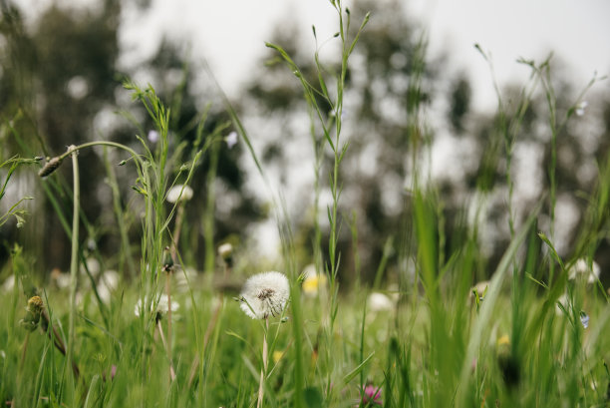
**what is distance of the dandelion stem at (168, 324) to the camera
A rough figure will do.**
It's 489 mm away.

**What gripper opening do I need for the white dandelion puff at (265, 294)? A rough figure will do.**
It measures about 38 mm.

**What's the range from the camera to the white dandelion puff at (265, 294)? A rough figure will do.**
Approximately 517 mm.

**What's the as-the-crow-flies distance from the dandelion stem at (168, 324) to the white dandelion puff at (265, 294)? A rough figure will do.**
~80 mm

